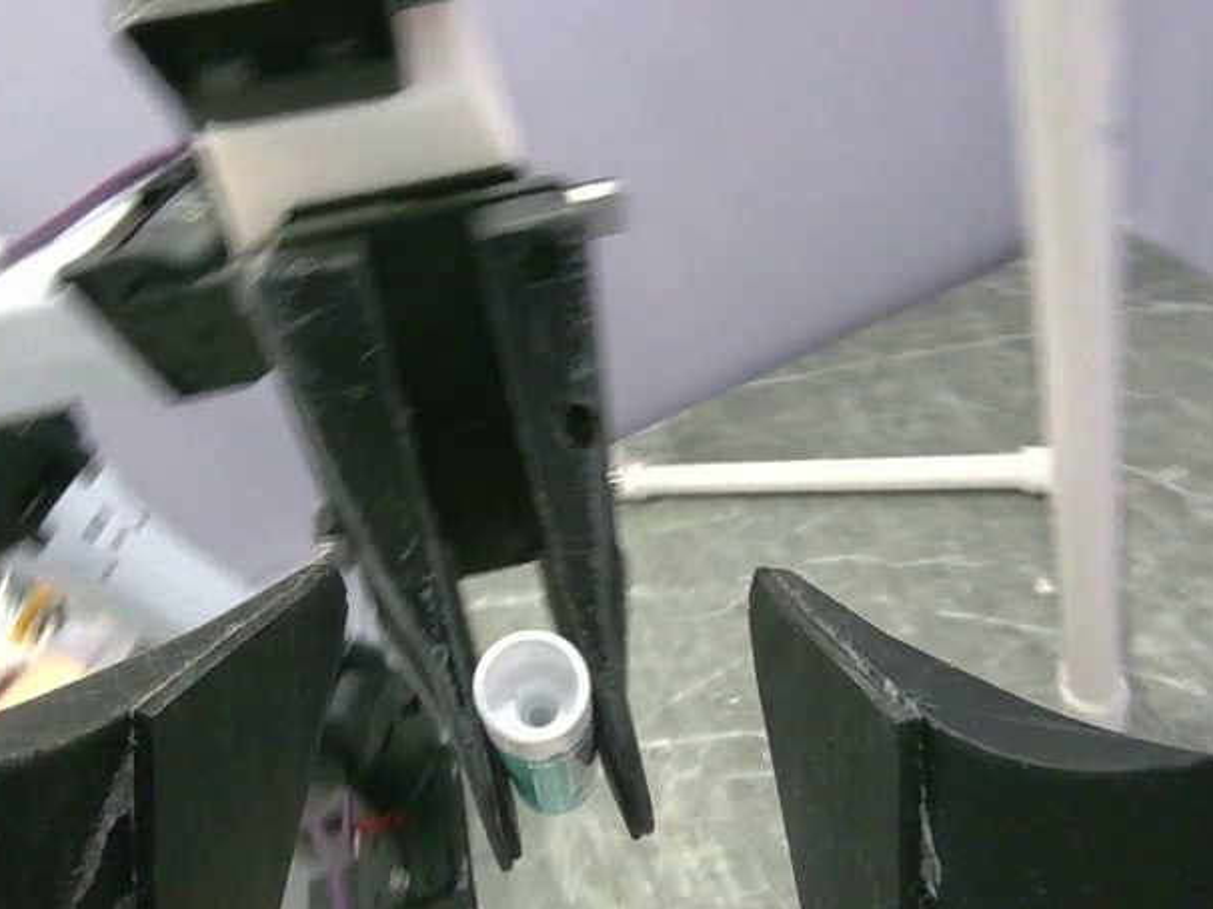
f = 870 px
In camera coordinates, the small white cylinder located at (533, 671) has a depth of 6.0 inches.
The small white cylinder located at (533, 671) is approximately 0.7 inches in width.
